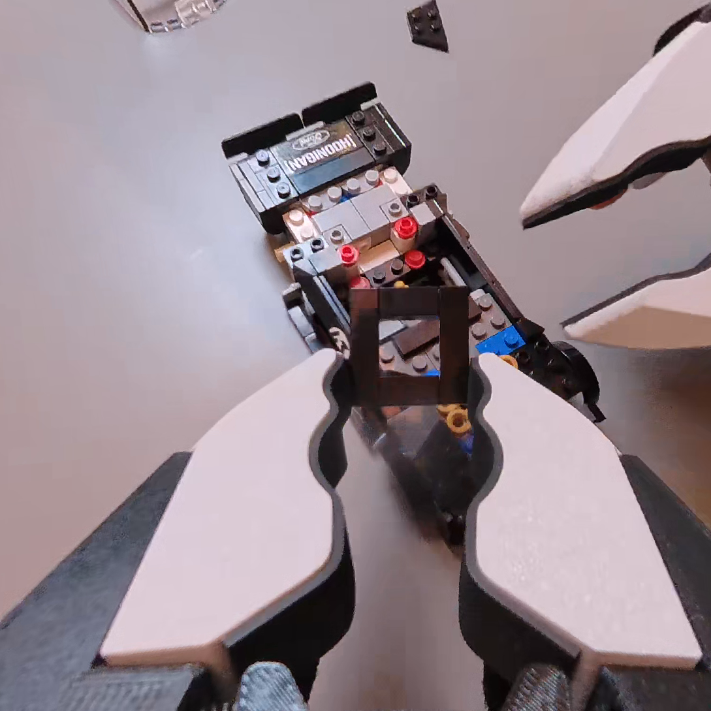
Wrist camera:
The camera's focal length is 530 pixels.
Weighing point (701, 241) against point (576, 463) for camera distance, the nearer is point (576, 463).
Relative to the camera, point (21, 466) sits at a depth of 0.192 m.
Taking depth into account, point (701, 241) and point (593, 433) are 0.178 m apart.
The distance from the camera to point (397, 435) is 0.164 m.
